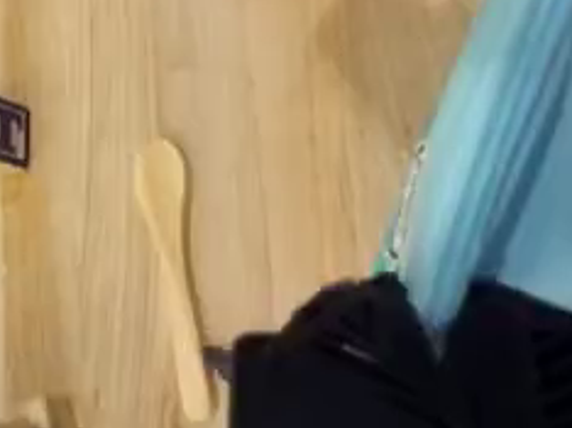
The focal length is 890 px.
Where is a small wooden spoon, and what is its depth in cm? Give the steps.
Location: (160, 162)
Edges: (156, 143), (190, 419)
Size in the image = √((190 - 156)² + (419 - 143)²) = 278 px
Real size ≈ 10.9 cm
Distance = focal length · real size / size in the image = 890 · 10.9 / 278 = 34.9 cm
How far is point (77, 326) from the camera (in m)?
0.369
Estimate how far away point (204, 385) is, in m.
0.325
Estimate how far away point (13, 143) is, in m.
0.393
